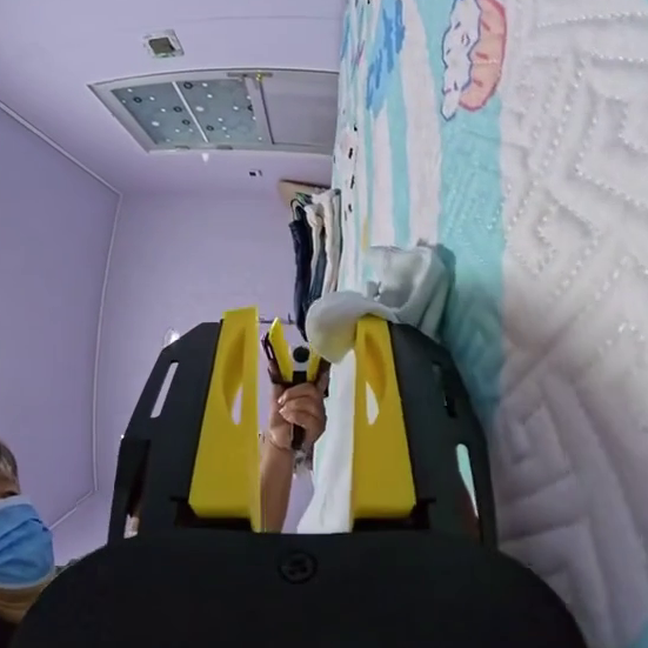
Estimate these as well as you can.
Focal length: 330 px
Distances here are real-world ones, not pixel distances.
the spot at pixel 133,126 to the spot at pixel 541,331 dist: 2.68 meters
measured depth of the spot at pixel 182,181: 2.85 meters
the spot at pixel 541,331 depth value: 0.08 meters
the spot at pixel 505,462 depth (from camera): 0.09 meters
distance from camera to the spot at pixel 45,129: 1.71 meters
